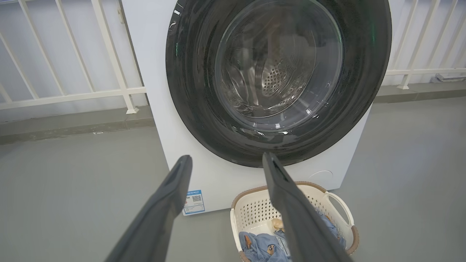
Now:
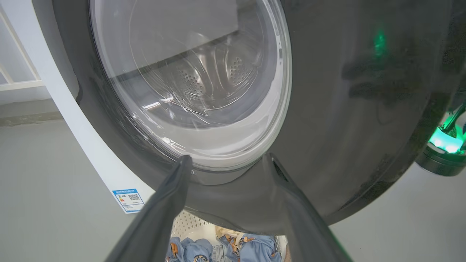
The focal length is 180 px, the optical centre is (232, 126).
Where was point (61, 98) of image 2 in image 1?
[160, 107]
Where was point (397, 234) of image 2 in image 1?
[426, 219]
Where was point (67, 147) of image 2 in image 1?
[101, 158]
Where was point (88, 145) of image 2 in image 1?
[170, 149]
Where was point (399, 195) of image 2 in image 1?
[421, 188]
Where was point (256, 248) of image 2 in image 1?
hidden
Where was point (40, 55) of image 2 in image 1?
[152, 70]
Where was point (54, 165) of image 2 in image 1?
[93, 176]
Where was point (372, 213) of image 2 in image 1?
[401, 203]
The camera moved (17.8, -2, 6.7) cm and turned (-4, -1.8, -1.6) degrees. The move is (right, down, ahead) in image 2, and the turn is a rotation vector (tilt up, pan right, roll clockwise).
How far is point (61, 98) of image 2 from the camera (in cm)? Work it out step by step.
In image 1: (160, 107)
Lens distortion: too large to triangulate
Depth by eye ~ 32.6 cm
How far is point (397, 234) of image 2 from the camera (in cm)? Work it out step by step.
In image 1: (426, 219)
Lens distortion: too large to triangulate
Depth by eye ~ 47.1 cm
